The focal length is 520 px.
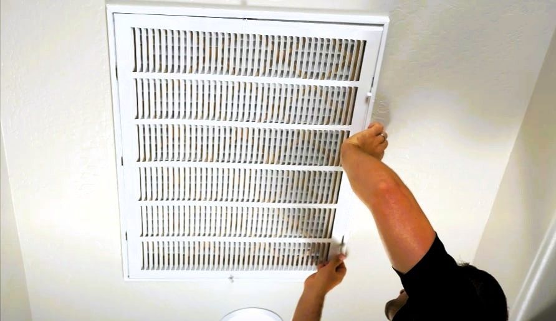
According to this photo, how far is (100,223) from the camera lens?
57.7 inches

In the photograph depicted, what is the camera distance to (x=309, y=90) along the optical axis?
131 centimetres

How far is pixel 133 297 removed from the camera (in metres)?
1.61

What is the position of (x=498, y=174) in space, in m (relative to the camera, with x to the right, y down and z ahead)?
(0.64, 0.04, 1.50)

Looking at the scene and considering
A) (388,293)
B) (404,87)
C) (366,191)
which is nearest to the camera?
(366,191)

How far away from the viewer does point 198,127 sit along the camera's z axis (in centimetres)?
133

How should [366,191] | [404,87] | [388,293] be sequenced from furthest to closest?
[388,293] > [404,87] > [366,191]

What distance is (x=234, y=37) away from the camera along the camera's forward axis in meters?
1.23

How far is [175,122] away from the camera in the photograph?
4.31 feet

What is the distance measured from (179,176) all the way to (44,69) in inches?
16.7

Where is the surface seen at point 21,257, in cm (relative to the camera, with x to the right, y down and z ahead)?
(-74, 28, 149)

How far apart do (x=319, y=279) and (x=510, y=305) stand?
538mm

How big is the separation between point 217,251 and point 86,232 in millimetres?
378

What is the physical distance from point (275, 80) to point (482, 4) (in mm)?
533

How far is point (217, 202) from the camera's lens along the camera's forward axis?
1444 millimetres

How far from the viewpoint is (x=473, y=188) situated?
4.99 ft

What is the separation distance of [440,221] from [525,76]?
19.1 inches

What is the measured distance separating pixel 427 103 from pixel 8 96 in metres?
1.06

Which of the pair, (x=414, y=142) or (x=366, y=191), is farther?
(x=414, y=142)

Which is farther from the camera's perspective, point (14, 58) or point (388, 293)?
point (388, 293)

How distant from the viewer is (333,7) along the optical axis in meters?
1.23

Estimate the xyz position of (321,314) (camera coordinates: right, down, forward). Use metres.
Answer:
(0.14, 0.50, 1.66)

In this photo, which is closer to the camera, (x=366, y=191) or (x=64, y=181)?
(x=366, y=191)
